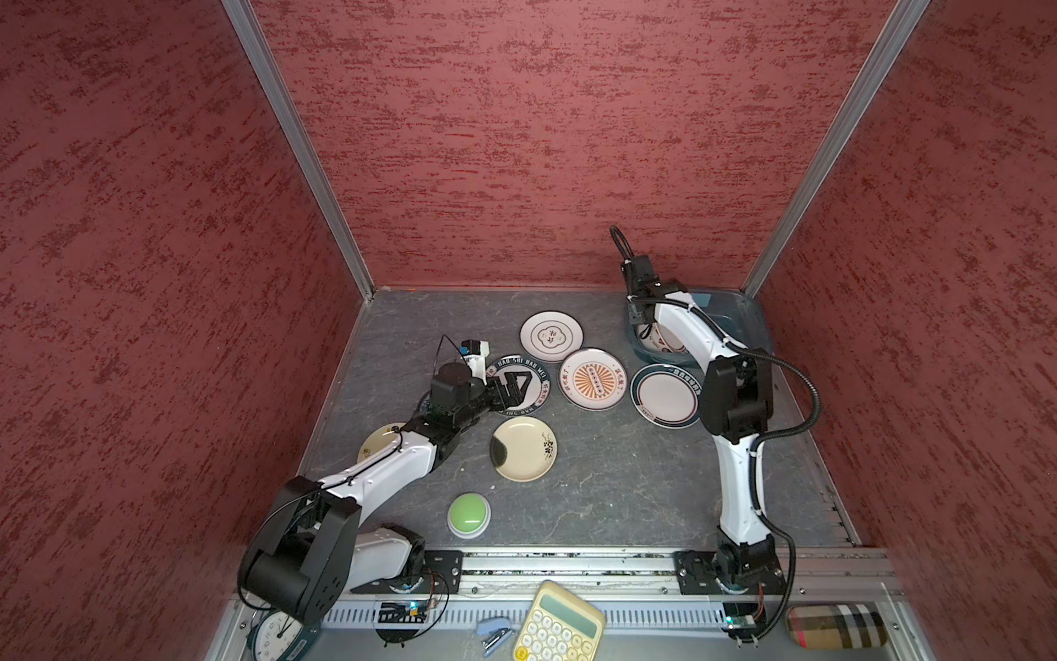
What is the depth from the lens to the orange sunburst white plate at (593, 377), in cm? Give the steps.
Edges: (559, 377), (627, 377)
Actual span ≈ 17.8 cm
Apparent span = 627 - 559 = 68 px
Focal length ≈ 400 px
Distance from the camera = focal length * actual span / apparent span = 400 * 17.8 / 68 = 104.7 cm
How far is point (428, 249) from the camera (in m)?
1.167
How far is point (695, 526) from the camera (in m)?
0.817
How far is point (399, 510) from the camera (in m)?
0.827
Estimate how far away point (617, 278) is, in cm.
125.5
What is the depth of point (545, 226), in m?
1.096
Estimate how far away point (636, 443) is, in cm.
92.9
